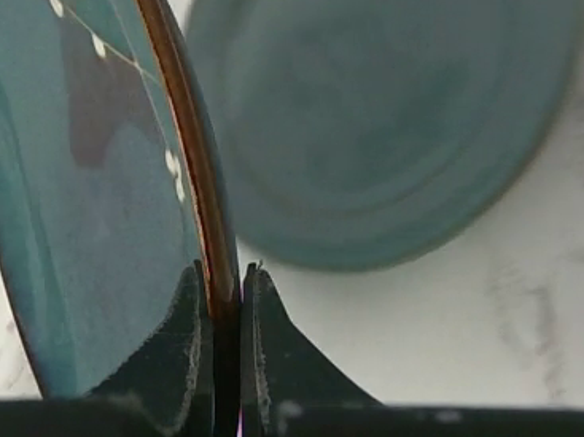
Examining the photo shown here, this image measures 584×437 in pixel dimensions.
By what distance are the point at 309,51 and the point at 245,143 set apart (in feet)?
0.197

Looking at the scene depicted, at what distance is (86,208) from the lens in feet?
0.669

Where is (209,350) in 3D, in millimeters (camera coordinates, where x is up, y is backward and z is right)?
(-20, -95, -13)

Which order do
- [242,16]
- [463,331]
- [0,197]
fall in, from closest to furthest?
[0,197]
[463,331]
[242,16]

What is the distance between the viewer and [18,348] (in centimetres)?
47.6

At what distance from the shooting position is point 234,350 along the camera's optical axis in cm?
9.5

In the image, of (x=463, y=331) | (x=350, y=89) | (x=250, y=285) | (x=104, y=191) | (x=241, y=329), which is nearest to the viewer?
(x=241, y=329)

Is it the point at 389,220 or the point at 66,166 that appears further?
the point at 389,220

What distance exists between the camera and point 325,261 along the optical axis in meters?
0.295

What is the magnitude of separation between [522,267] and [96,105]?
7.11 inches

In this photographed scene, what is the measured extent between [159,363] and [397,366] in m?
0.218

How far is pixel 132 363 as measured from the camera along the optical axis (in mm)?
88

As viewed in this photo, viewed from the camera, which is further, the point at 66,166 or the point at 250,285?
the point at 66,166

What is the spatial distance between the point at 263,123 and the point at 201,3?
0.295ft

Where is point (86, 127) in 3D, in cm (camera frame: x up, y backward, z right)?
(2.8, -19.0, -6.4)

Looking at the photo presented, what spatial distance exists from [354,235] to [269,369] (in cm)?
20.5

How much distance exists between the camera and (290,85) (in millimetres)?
327

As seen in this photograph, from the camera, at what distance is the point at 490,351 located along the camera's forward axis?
10.51 inches

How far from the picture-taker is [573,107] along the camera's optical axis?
256mm

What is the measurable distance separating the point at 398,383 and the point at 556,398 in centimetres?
6.6

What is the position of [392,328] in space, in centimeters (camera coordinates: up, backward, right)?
(-5.1, -29.4, 4.6)

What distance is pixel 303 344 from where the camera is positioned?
98mm

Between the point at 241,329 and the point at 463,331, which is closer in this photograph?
the point at 241,329
